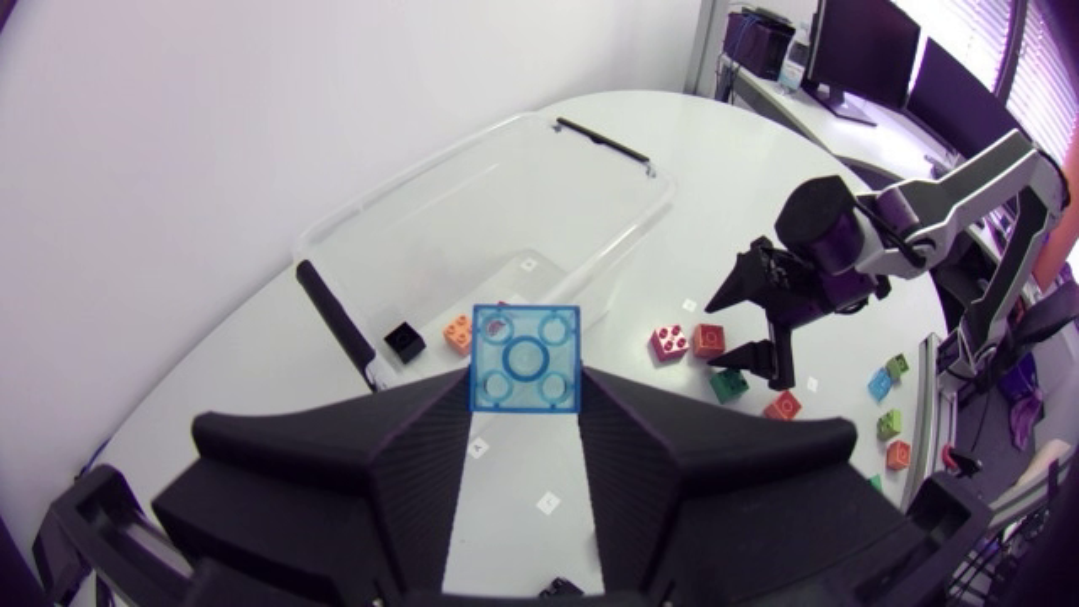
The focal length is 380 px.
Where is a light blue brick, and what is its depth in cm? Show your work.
Position in the image: (526, 356)
Edge pixels: (471, 359), (580, 359)
Apparent span = 580 - 471 = 109 px
Physical span: about 3.1 cm
Distance = focal length * physical span / apparent span = 380 * 3.1 / 109 = 10.8 cm
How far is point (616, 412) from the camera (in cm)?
7.0
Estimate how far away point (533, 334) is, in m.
0.107
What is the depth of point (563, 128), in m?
0.361
